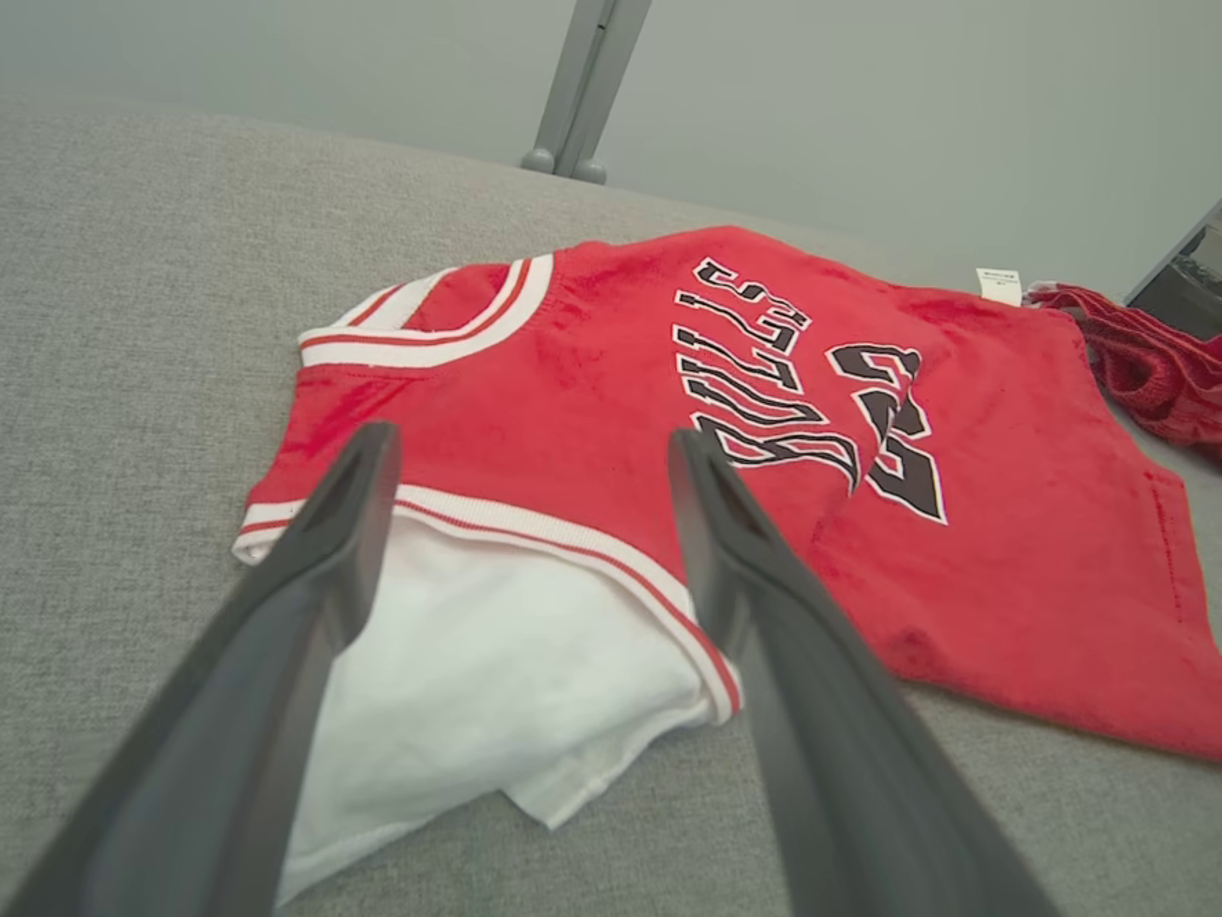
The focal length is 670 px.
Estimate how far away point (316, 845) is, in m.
0.14
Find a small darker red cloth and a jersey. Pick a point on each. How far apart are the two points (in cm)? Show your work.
Small darker red cloth: pixel (1192, 388), depth ≈ 38.0 cm
Jersey: pixel (896, 402), depth ≈ 30.8 cm
Gap across the image ≈ 22.3 cm
Depth gap = 38.0 − 30.8 = 7.2 cm
Total distance = √(gap across the image² + depth gap²) = √(22.3² + 7.2²) = 23.4 cm
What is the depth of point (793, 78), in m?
0.79
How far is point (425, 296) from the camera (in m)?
0.27
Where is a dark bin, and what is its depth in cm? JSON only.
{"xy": [1192, 298], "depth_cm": 101.9}
